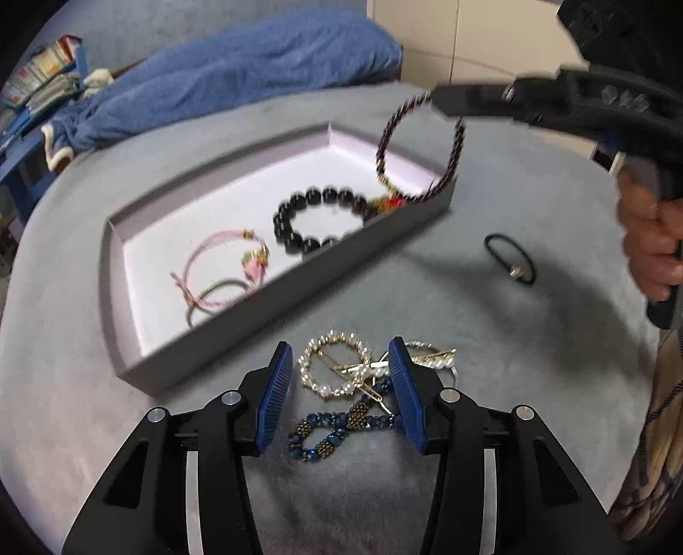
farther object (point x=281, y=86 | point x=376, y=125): point x=281, y=86
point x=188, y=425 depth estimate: 66 mm
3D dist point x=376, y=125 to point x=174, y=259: 399 mm
